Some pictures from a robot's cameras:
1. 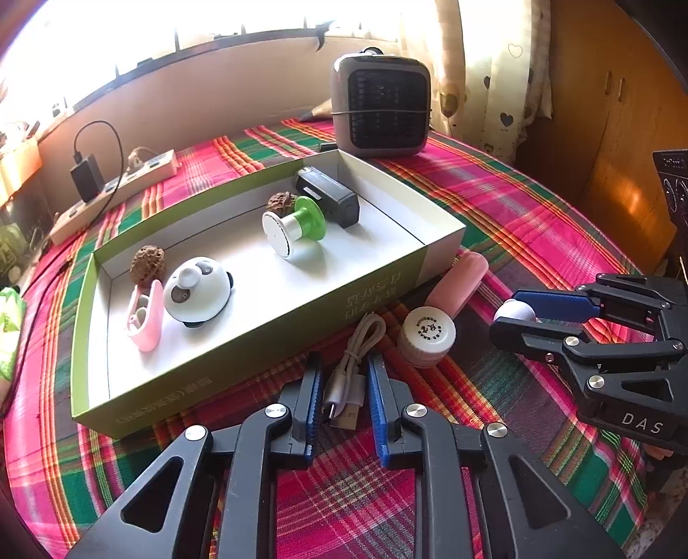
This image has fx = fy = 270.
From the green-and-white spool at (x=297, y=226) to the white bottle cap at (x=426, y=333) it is 4.0 inches.
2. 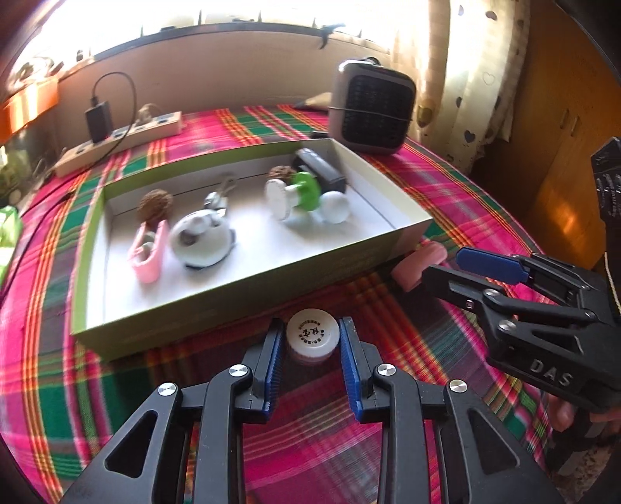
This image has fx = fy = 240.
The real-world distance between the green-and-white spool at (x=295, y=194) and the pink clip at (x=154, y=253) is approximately 4.3 inches.
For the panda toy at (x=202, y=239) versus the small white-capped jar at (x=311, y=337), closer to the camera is the small white-capped jar.
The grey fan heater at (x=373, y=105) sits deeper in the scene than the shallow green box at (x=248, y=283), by 5.6 inches.
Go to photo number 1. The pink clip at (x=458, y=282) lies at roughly 5.3 inches from the camera.
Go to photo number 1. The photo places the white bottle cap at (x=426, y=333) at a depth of 4.7 inches.
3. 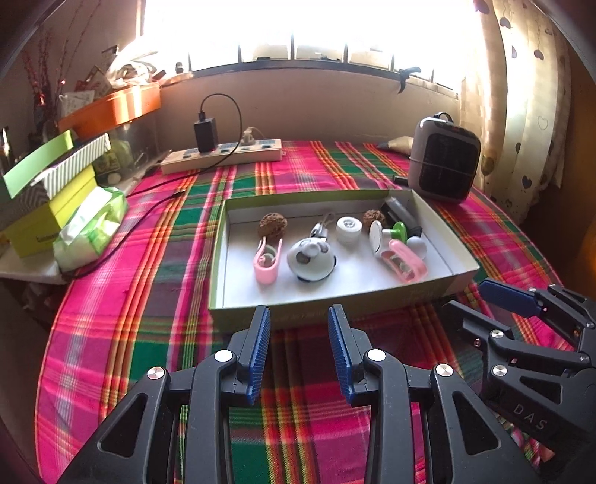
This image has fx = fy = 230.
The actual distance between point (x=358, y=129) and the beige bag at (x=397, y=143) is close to 5.5 inches.
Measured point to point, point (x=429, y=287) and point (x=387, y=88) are 23.3 inches apart.
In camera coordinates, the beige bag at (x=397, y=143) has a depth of 18.9 inches.
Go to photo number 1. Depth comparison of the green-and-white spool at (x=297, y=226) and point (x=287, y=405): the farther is the green-and-white spool at (x=297, y=226).
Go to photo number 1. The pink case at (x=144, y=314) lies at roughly 5.1 inches from the camera.
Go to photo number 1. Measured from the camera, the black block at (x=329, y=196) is 7.2 inches away.
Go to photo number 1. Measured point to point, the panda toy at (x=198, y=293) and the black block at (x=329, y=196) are 4.4 inches apart.
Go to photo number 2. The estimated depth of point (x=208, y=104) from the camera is 17.1 inches.
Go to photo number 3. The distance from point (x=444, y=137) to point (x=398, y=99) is 14.5 inches.
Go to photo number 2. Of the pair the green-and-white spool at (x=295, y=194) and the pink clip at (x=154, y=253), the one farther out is the green-and-white spool.
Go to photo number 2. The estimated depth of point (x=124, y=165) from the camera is 9.2 inches.
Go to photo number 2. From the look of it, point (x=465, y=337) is 5.6 inches from the camera.
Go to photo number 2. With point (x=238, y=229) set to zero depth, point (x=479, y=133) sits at 17.9 inches.
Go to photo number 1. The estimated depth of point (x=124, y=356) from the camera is 4.8 inches.
